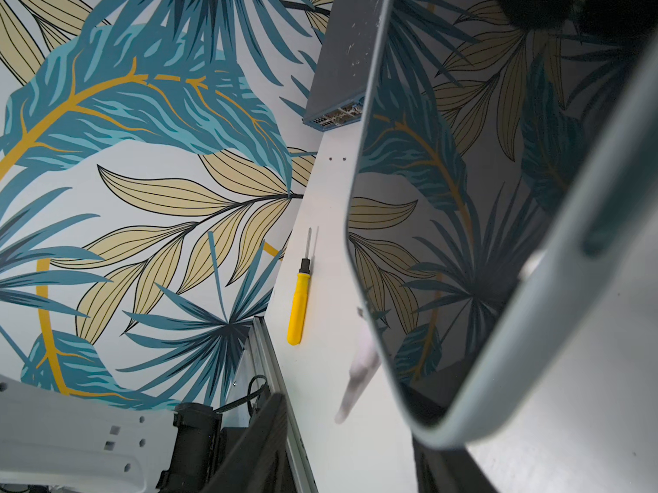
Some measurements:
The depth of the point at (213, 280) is six hundred twenty-four millimetres.
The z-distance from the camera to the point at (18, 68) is four hundred sixty-one millimetres.
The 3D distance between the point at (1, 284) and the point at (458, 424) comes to seven hundred twenty-four millimetres.
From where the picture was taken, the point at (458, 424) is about thirty-eight millimetres away.
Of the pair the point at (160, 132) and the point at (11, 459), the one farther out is the point at (160, 132).
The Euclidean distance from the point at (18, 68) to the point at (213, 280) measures four hundred seventeen millimetres.
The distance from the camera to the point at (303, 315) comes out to four hundred thirteen millimetres.
